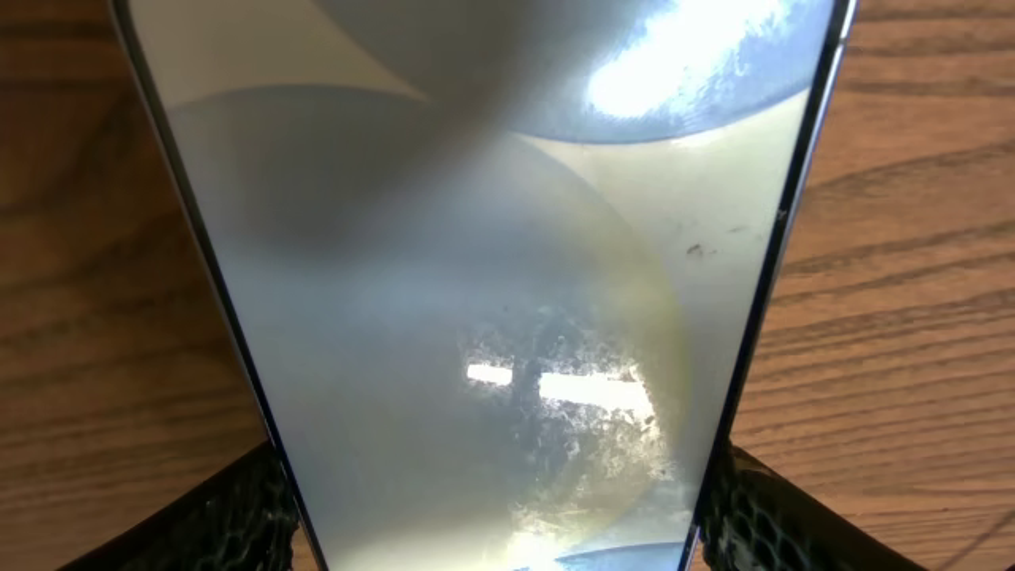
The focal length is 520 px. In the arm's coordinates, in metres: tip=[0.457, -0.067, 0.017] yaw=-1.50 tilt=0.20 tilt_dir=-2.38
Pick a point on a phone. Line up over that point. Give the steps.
Phone: pixel (478, 286)
Spot straight below the gripper: (503, 468)
Offset right in the picture ≈ -0.003 m
Offset up in the picture ≈ 0.040 m
Picture right, in the arm's axes = (cos(yaw), sin(yaw)) = (cos(-1.50), sin(-1.50)) = (0.071, -0.997)
Picture up, in the arm's axes = (-sin(yaw), cos(yaw)) = (0.997, 0.071)
Move = offset right · picture right + offset up · picture up = -0.003 · (0.071, -0.997) + 0.040 · (0.997, 0.071) = (0.040, 0.006) m
Goal = tip + move = (0.457, -0.067) + (0.040, 0.006) = (0.497, -0.061) m
Distance to move = √(0.040² + 0.006²) = 0.040 m
Already lined up (within 0.02 m)? 0.040 ≥ 0.02, so no
